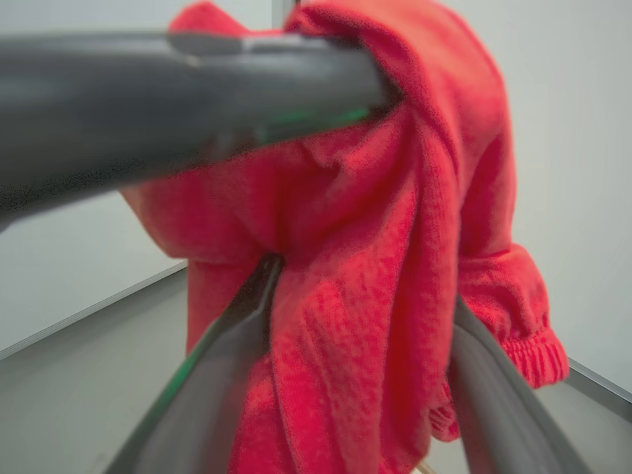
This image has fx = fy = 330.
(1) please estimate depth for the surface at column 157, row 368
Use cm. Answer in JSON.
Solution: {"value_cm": 59.2}
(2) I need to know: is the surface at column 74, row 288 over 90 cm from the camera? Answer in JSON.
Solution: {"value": false}
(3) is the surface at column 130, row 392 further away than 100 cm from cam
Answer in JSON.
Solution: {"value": false}
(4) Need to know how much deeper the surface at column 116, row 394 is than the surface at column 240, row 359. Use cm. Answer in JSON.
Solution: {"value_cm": 47.3}
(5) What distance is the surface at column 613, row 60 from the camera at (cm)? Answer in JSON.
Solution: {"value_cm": 38.1}
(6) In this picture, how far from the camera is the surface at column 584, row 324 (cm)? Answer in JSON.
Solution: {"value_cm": 52.9}
